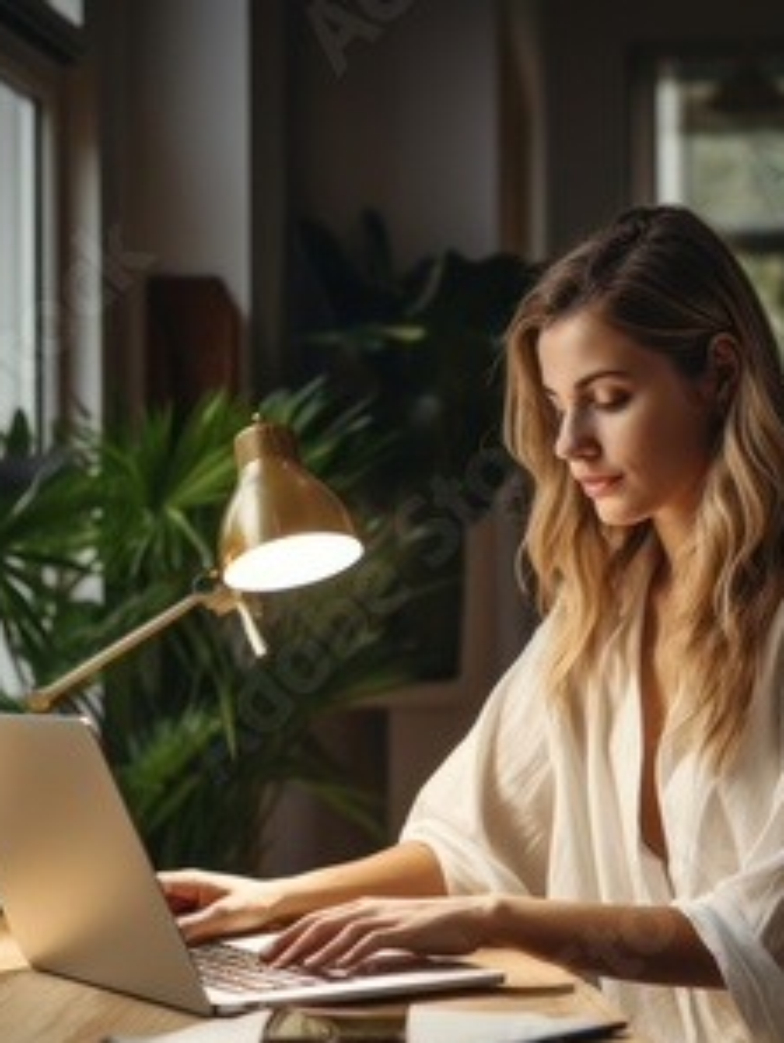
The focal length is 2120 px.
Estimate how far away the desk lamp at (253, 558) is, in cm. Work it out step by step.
Opposite edges: (272, 421), (40, 712)
Physical size: about 30.4 cm
Size in the image = sqrt((272 - 40)^2 + (712 - 421)^2) = 372 px
Distance = focal length * physical size / size in the image = 2120 * 30.4 / 372 = 173.2 cm
